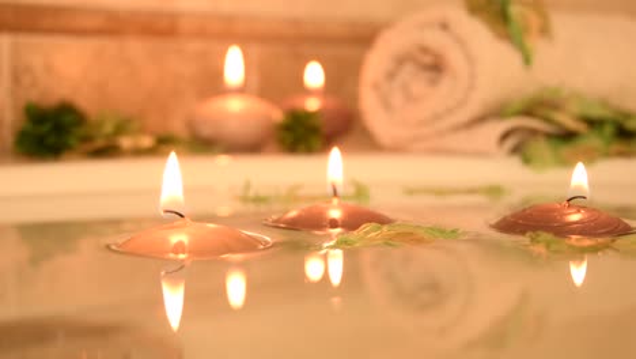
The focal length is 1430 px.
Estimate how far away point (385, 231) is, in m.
0.48
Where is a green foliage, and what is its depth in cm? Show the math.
Location: (393, 235)
Endpoints: (329, 245), (461, 233)
Size in pixels = sqrt((461 - 329)^2 + (245 - 233)^2) = 133 px
True size: about 4.5 cm
Distance = focal length * true size / size in pixels = 1430 * 4.5 / 133 = 48.4 cm
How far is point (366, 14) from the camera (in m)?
0.85
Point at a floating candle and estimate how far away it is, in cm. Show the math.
Location: (188, 230)
Endpoints: (110, 245), (268, 246)
Size in pixels = sqrt((268 - 110)^2 + (246 - 245)^2) = 158 px
True size: about 5.0 cm
Distance = focal length * true size / size in pixels = 1430 * 5.0 / 158 = 45.3 cm
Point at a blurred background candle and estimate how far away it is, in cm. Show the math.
Location: (235, 112)
Endpoints: (233, 45), (237, 150)
Size in pixels = sqrt((237 - 233)^2 + (150 - 45)^2) = 105 px
True size: about 5.3 cm
Distance = focal length * true size / size in pixels = 1430 * 5.3 / 105 = 72.2 cm
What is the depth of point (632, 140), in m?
0.72
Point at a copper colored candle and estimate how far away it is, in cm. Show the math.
Location: (566, 216)
Endpoints: (492, 225), (629, 225)
Size in pixels = 629 - 492 = 137 px
True size: about 4.7 cm
Distance = focal length * true size / size in pixels = 1430 * 4.7 / 137 = 49.1 cm
